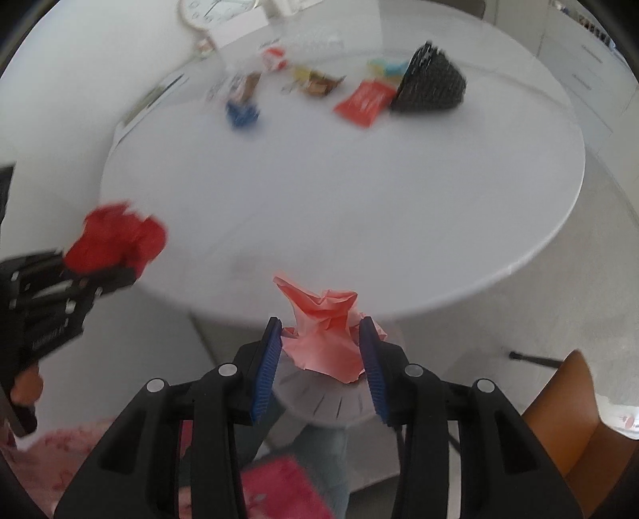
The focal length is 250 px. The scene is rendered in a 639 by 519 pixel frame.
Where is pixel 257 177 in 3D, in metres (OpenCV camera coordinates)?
(-0.075, -0.103, 0.271)

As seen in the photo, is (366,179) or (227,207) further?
(227,207)

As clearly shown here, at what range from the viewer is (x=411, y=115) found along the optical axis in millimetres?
255

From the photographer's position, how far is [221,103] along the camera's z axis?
1.153 feet

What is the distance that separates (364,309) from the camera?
204mm

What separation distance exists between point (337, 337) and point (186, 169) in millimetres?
336

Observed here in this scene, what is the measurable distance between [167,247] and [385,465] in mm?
1092

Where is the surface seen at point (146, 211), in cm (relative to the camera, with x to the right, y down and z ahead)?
(-27.5, -8.3, 30.8)

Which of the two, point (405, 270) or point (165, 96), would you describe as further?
point (165, 96)

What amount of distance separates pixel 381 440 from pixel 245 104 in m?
1.14

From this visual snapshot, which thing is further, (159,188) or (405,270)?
(159,188)

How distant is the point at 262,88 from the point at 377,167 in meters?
0.28

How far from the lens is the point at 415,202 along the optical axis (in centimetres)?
22.2

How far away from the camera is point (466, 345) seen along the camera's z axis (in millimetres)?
802

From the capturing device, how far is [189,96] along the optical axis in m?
0.41

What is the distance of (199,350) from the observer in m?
1.06

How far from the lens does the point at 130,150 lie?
40.1cm

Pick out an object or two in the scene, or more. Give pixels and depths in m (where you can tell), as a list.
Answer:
- crumpled pink paper (326, 335): 0.128 m
- red paper (116, 239): 0.133 m
- orange chair (575, 403)
